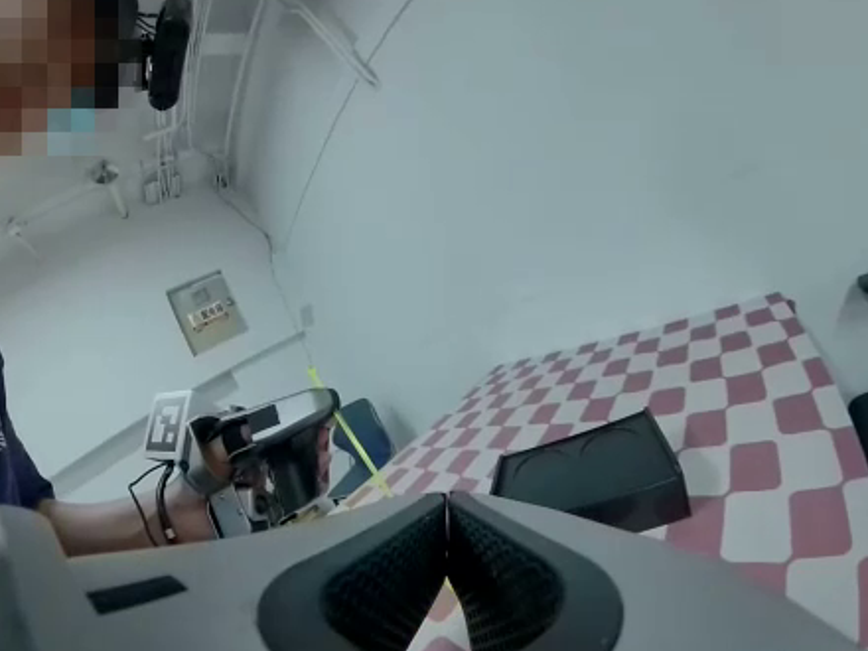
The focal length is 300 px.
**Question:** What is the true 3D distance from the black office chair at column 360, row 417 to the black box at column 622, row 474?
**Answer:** 175.3 cm

